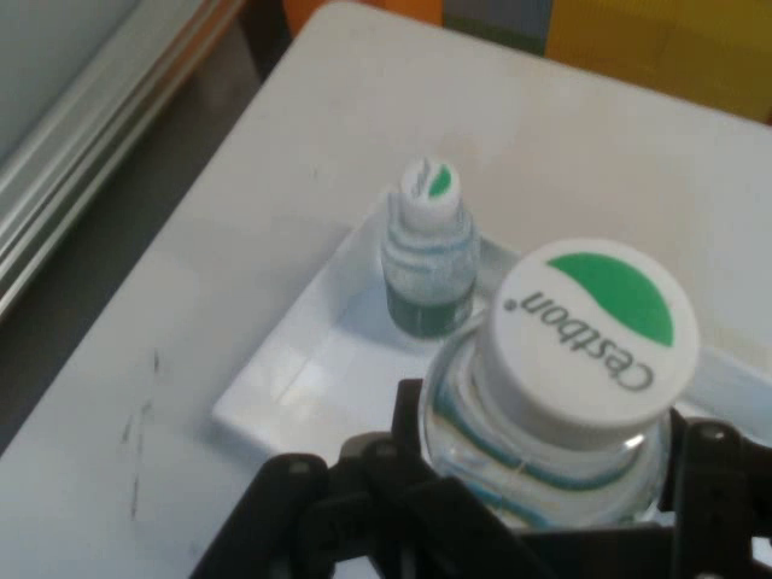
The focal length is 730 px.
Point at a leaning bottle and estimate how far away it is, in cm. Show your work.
Location: (427, 258)
Opposite edges: (380, 249), (479, 249)
Apparent size = 479 - 380 = 99 px
Actual size ~ 6.0 cm
Distance from the camera = focal length * actual size / apparent size = 730 * 6.0 / 99 = 44.2 cm
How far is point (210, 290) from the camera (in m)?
0.587
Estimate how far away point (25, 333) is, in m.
0.716
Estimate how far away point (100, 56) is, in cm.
71.4
